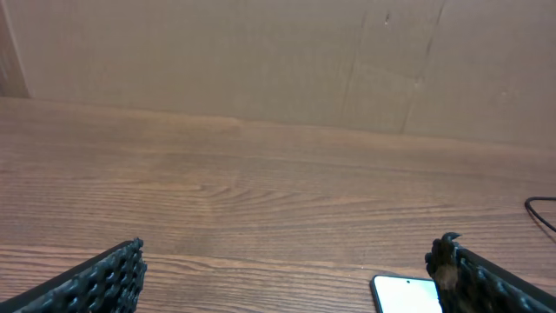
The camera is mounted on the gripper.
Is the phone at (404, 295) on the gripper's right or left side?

right

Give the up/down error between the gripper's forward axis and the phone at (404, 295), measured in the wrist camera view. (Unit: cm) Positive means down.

17.0

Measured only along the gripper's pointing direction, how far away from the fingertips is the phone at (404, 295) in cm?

11.6

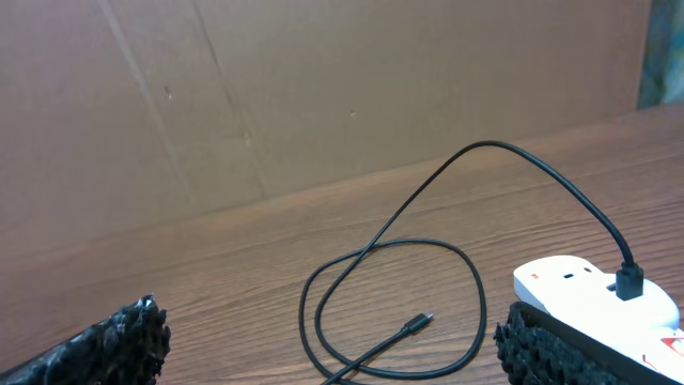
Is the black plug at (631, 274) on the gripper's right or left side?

right

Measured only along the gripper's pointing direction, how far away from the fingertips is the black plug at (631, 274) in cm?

9.7

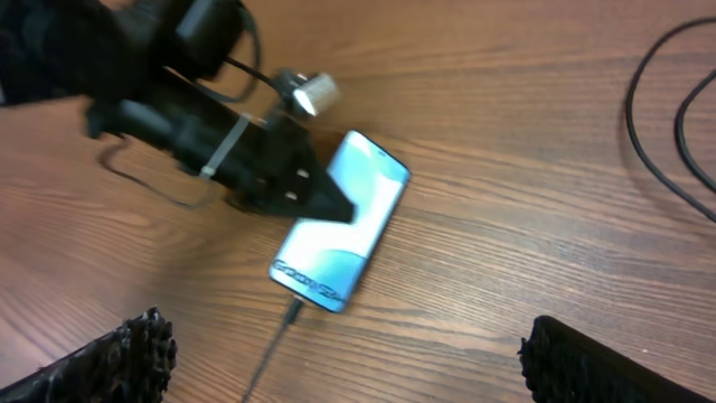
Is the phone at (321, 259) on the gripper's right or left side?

left

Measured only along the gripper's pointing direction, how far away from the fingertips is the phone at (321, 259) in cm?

20.3

